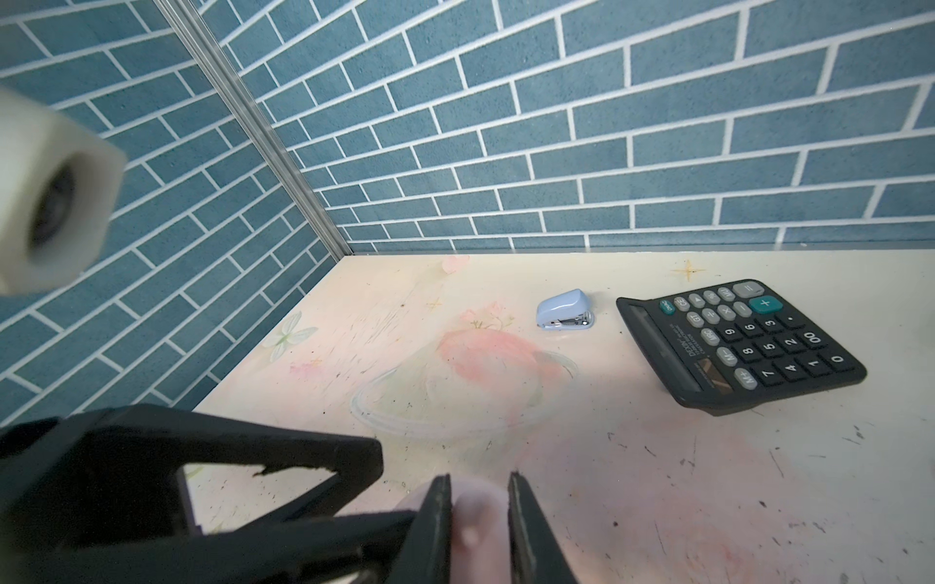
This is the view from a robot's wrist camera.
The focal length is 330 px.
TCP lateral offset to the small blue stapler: right: 9.8 cm
